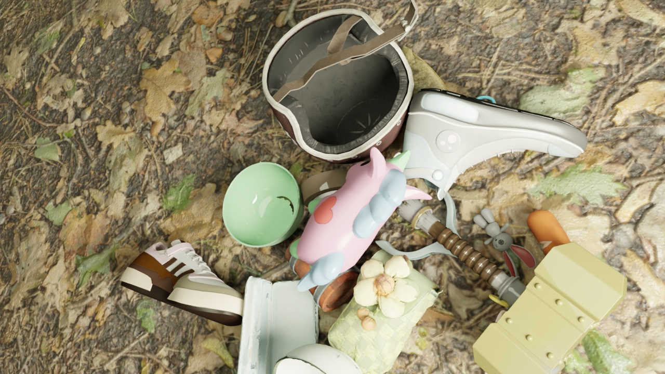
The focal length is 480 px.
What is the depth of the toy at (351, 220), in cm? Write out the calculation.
Edges: (292, 256), (410, 154)
Real size across the line of sight ~ 22.2 cm
Apparent size = sqrt((410 - 292)**2 + (256 - 154)**2) = 156 px
Distance = focal length * real size / apparent size = 480 * 22.2 / 156 = 68.3 cm
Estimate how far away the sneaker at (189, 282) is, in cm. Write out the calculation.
Edges: (123, 272), (242, 316)
Real size across the line of sight ~ 22.8 cm
Apparent size = sqrt((242 - 123)**2 + (316 - 272)**2) = 127 px
Distance = focal length * real size / apparent size = 480 * 22.8 / 127 = 86.2 cm
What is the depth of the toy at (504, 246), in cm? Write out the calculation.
Edges: (484, 208), (531, 268)
Real size across the line of sight ~ 11.2 cm
Apparent size = sqrt((531 - 484)**2 + (268 - 208)**2) = 76 px
Distance = focal length * real size / apparent size = 480 * 11.2 / 76 = 70.7 cm
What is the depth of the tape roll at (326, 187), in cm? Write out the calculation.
Edges: (301, 193), (347, 171)
Real size across the line of sight ~ 8.5 cm
Apparent size = sqrt((347 - 301)**2 + (193 - 171)**2) = 51 px
Distance = focal length * real size / apparent size = 480 * 8.5 / 51 = 80.0 cm
